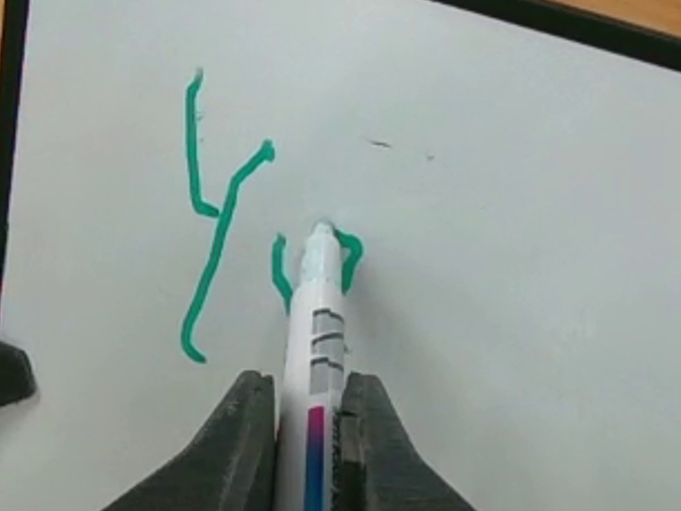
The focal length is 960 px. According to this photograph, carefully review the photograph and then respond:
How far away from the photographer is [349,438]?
4.47 inches

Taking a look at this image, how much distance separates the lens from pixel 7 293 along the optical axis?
0.231m

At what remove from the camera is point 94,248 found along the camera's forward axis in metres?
0.219

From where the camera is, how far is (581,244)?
0.184m

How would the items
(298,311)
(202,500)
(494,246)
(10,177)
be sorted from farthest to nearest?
(10,177) → (494,246) → (298,311) → (202,500)

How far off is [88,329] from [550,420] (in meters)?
0.109

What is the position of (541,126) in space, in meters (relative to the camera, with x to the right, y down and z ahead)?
(0.038, -0.025, 0.183)

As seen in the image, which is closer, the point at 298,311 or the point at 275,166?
the point at 298,311

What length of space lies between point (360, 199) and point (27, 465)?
4.73 inches

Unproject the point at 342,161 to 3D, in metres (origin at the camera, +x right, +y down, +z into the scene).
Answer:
(0.001, -0.019, 0.195)

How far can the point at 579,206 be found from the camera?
18.3cm

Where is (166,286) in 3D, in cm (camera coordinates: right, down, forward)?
(-3.9, 0.7, 21.6)

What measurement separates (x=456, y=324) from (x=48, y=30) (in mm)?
106

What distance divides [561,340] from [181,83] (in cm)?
9.4

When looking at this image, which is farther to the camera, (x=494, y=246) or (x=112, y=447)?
(x=112, y=447)

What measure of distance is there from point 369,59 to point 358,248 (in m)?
0.038

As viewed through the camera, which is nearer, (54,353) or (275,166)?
(275,166)

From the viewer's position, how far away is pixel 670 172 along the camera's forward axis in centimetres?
17.8

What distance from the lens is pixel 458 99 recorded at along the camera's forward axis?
186 millimetres

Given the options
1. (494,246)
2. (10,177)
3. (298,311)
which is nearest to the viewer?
(298,311)

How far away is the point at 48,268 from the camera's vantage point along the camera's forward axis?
0.738 ft

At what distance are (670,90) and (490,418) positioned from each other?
0.245 feet

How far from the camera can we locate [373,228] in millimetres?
196
